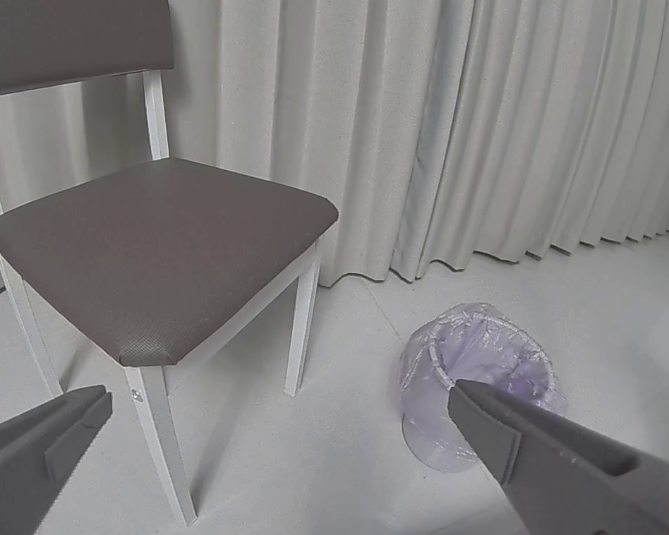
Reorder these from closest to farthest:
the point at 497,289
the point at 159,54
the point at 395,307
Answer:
the point at 159,54 → the point at 395,307 → the point at 497,289

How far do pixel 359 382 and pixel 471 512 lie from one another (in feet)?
1.166

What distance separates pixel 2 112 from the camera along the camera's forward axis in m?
0.525

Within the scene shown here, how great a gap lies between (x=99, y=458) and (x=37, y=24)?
2.352ft

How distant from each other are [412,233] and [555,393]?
621 mm

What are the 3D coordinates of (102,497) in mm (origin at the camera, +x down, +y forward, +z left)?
(405, 492, 366)

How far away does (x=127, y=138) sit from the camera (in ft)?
2.218

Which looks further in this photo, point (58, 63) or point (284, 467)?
point (284, 467)

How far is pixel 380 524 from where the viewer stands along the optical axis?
57.1 cm

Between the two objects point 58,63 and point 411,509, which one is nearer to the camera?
point 58,63

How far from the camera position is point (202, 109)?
0.724 metres

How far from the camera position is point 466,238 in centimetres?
120.4

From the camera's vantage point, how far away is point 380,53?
2.613 ft

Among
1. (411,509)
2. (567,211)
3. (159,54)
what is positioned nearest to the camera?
(159,54)

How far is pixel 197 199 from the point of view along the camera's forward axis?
0.479 meters

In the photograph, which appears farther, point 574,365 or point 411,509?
point 574,365

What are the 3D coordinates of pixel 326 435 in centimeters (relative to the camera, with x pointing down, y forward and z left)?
(33.2, 70.4, 0.9)

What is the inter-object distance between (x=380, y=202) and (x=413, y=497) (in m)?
0.716

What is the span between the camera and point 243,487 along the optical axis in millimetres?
582

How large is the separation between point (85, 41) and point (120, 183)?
0.738 ft

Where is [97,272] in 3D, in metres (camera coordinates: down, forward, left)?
(0.011, 0.311, 0.229)

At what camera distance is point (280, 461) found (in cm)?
63.8

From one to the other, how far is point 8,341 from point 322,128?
0.941 m
